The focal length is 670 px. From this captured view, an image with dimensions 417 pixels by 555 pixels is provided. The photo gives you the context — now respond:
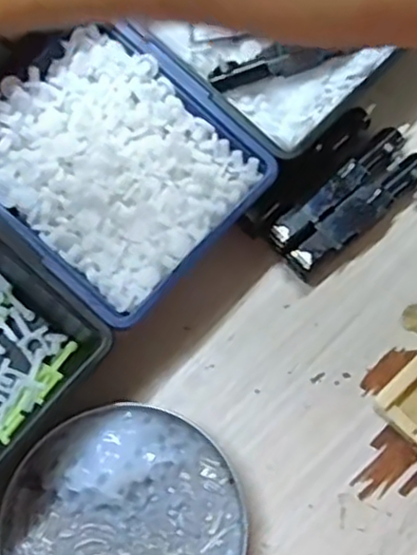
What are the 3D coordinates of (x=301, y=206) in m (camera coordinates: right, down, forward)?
(0.063, -0.048, 0.452)

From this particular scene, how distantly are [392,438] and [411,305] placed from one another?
0.295 ft

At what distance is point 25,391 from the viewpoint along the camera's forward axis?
431mm

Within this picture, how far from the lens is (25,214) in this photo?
41.7 centimetres

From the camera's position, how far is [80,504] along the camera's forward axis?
0.407 metres

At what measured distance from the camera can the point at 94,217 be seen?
1.379 ft

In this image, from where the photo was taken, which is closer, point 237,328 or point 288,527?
point 288,527

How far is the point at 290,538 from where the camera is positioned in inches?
15.54

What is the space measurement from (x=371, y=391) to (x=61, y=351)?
0.665ft

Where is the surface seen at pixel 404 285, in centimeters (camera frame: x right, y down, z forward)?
(13.2, 0.6, 44.6)

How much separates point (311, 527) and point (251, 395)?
0.089m

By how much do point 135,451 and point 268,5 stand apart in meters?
0.265

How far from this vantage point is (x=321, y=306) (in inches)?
17.50

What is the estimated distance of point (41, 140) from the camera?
42.3cm

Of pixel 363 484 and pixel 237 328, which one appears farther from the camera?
pixel 237 328

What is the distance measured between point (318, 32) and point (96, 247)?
0.658 feet

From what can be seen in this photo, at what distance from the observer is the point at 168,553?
398 mm

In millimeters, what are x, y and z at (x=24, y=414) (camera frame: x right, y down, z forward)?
(-116, 87, 423)

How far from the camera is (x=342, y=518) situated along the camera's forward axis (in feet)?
1.301

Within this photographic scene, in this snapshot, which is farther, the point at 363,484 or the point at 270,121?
the point at 270,121
